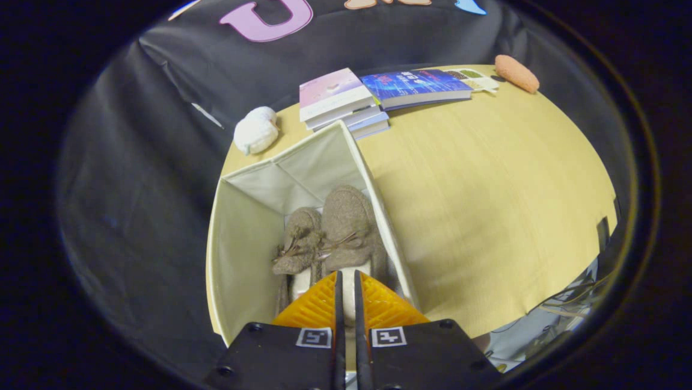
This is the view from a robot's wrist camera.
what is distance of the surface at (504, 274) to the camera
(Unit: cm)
Roughly 19.4 cm.
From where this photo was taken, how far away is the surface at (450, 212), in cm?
Roughly 27.4 cm.
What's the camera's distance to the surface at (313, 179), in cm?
Roughly 26.2 cm.
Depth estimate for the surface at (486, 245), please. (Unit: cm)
Roughly 22.7 cm.
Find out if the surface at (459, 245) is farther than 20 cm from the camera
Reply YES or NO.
YES.
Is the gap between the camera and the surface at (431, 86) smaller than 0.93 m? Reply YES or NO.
YES.
